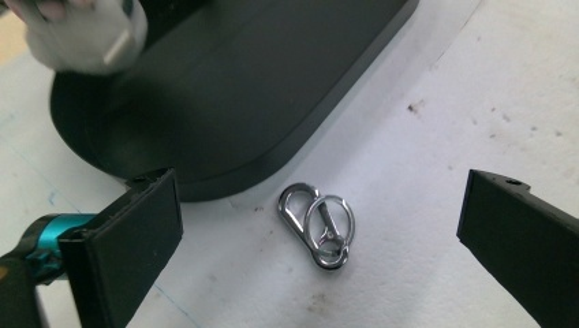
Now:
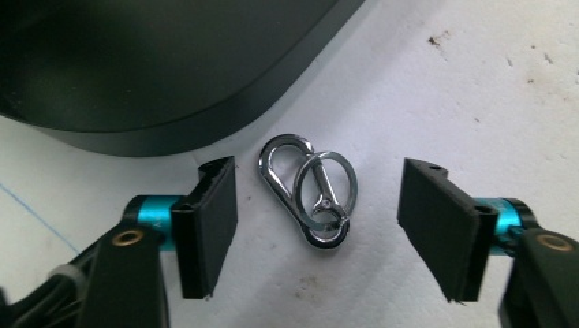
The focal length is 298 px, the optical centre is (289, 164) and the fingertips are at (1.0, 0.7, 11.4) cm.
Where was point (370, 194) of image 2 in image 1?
[366, 228]
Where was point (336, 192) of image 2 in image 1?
[338, 226]
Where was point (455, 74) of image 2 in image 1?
[430, 133]
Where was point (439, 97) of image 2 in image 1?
[418, 151]
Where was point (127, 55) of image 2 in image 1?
[182, 127]
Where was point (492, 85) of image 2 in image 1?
[461, 140]
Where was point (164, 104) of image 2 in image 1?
[208, 163]
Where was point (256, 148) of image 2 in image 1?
[276, 193]
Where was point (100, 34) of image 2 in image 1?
[164, 113]
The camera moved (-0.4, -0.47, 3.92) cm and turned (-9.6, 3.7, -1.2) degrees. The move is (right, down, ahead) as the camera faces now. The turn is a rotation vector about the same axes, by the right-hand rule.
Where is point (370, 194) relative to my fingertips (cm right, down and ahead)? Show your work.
Match in image 1: (366, 228)
Lens distortion: small
Without the rotation = (366, 228) rotated by (9.6, -3.7, 1.2) degrees = (344, 178)
Shift in x = 344 − 370 = -26 px
Pixels from centre = 344 − 289 = 55 px
Depth = (focal length × move right − pixels from centre × move ahead) / shift = (298 × (-0.4) − 55 × 3.92) / (-26) = (-119.2 − 215.6) / (-26) = -334.8 / (-26) = 12.9 cm
Right of the camera = (x − centre x) × depth / focal length = (370 − 289) × 12.9 / 298 = 3.5 cm
Down from the camera = (y − centre y) × depth / focal length = (194 − 164) × 12.9 / 298 = 1.3 cm
From the fingertips = (right, down, depth) − fingertips = (3.5, 1.3, 12.9) − (1.0, 0.7, 11.4) = (2.5, 0.6, 1.5) cm
If I closed now, would that point be between the fingertips? maybe
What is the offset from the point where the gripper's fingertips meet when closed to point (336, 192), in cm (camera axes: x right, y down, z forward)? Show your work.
Match in image 1: (338, 226)
Lens distortion: small
Without the rotation = (338, 226) rotated by (9.6, -3.7, 1.2) degrees = (317, 176)
Shift in x = 317 − 336 = -19 px
Pixels from centre = 317 − 289 = 28 px
Depth = (focal length × move right − pixels from centre × move ahead) / shift = (298 × (-0.4) − 28 × 3.92) / (-19) = (-119.2 − 109.76) / (-19) = -228.96 / (-19) = 12.1 cm
Right of the camera = (x − centre x) × depth / focal length = (336 − 289) × 12.1 / 298 = 1.9 cm
Down from the camera = (y − centre y) × depth / focal length = (192 − 164) × 12.1 / 298 = 1.1 cm
From the fingertips = (right, down, depth) − fingertips = (1.9, 1.1, 12.1) − (1.0, 0.7, 11.4) = (0.9, 0.4, 0.7) cm
If I closed now, would that point be between the fingertips? maybe
